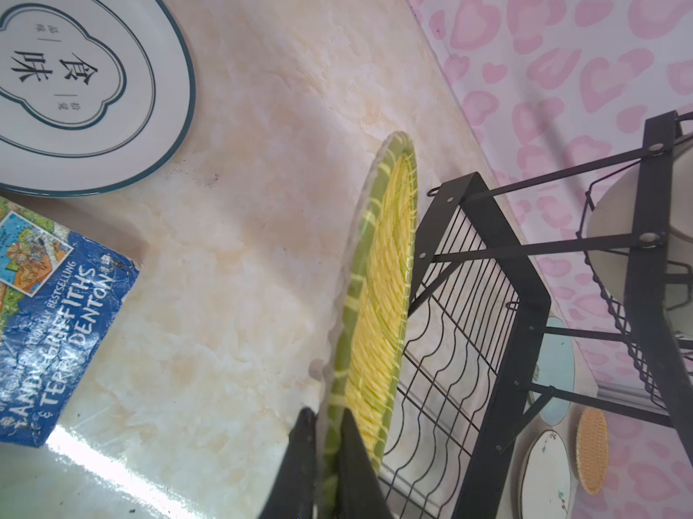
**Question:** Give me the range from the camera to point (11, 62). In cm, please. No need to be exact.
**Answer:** The depth is 19cm.

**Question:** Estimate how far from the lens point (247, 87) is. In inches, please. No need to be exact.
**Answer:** Depth: 12in.

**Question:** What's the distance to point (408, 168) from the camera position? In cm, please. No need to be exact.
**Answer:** That's 15cm.

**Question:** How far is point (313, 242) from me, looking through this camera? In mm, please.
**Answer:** Estimated at 339mm.

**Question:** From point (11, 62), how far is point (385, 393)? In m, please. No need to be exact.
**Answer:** Around 0.35m.

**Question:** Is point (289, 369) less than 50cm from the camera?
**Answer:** Yes.

